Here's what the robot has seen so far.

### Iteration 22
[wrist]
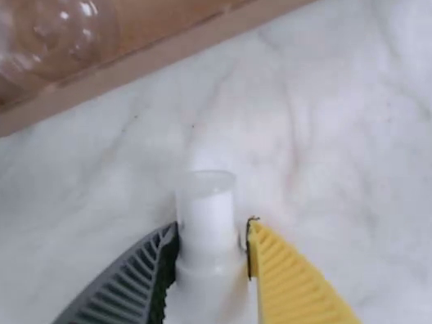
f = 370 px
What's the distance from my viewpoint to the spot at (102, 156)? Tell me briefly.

It's roughly 13.8 cm from the lens.

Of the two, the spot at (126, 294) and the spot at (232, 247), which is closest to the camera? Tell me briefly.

The closer one is the spot at (126, 294).


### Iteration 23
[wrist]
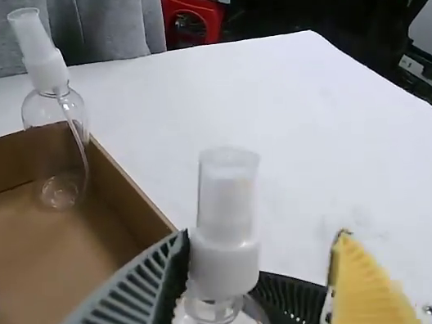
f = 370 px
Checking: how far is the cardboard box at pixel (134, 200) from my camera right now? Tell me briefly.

It's about 28.4 cm away.

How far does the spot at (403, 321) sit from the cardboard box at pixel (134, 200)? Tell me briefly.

Just about 22.7 cm.

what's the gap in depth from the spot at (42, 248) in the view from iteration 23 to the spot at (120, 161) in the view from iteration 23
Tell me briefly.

It's 10.2 cm deeper.

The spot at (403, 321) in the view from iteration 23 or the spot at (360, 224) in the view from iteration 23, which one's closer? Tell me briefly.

The nearer one is the spot at (403, 321) in the view from iteration 23.

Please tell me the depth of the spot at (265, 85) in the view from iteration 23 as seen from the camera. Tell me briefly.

60.3 cm from the camera.

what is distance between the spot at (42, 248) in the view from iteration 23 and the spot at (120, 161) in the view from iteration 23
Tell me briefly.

12.8 cm or so.

